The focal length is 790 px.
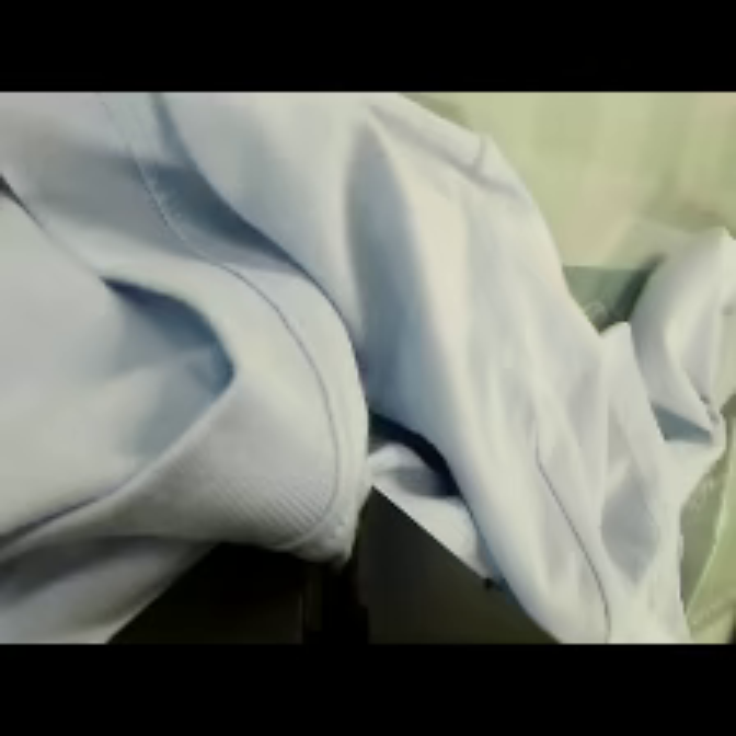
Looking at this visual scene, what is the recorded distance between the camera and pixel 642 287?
0.36 metres

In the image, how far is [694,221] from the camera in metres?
0.38

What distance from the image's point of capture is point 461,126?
0.822ft

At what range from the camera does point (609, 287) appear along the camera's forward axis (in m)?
0.34

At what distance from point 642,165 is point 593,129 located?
45mm

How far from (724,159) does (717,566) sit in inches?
11.92

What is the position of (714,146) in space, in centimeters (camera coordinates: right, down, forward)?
(17.3, -11.0, 36.9)

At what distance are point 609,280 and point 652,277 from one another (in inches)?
1.17

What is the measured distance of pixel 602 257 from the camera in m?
0.33

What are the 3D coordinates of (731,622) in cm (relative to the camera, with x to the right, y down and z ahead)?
(29.7, 18.5, 60.5)

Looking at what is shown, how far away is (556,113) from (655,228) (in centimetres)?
10.0

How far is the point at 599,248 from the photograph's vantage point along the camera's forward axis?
0.33 m

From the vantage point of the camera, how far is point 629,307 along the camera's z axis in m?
0.36

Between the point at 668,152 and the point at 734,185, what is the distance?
78 mm

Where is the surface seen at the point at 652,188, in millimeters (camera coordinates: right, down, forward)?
(135, -84, 344)

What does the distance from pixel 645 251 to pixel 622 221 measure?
28 millimetres

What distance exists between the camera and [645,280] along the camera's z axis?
360 millimetres

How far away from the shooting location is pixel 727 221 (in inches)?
15.96
